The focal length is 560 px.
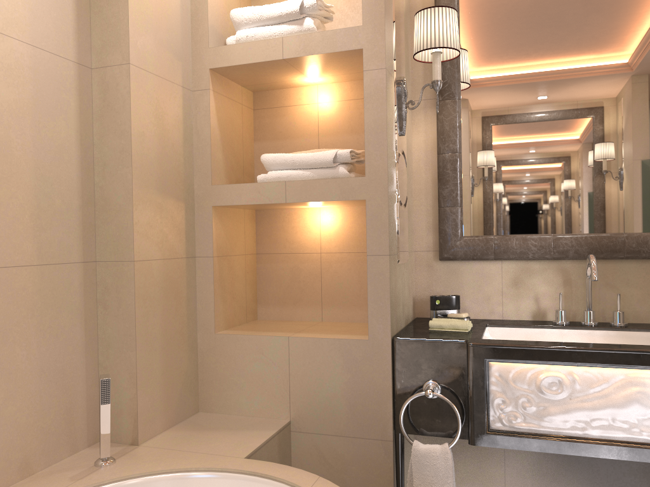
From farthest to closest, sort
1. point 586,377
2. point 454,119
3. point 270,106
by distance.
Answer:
point 270,106 > point 454,119 > point 586,377

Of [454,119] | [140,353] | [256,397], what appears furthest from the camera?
[454,119]

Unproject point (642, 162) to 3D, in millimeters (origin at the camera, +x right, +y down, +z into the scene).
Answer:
(1185, -302, 2100)

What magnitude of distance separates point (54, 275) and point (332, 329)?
1009 millimetres

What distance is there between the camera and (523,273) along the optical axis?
7.41 ft

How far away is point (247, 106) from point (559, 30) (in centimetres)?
130

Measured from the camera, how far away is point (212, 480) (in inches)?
64.1

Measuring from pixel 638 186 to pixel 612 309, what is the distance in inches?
18.8

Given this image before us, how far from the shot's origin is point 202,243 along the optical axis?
216 cm

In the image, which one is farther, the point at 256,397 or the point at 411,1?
the point at 411,1

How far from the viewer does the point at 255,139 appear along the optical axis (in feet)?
8.19

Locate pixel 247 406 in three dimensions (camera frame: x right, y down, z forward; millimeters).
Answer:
(-292, 613, 2111)

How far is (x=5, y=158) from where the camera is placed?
1543 mm

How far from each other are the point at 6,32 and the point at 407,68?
1.45 meters

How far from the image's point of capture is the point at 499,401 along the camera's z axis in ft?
5.90

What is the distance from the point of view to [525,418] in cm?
177

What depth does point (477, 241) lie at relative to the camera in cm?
228

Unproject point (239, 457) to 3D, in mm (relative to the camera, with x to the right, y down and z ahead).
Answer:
(-260, 652, 1712)

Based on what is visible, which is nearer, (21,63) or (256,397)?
(21,63)

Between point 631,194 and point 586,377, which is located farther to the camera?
point 631,194

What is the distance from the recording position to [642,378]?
65.5 inches

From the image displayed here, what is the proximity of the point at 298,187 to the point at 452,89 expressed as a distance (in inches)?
31.4

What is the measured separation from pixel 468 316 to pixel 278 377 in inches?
29.6
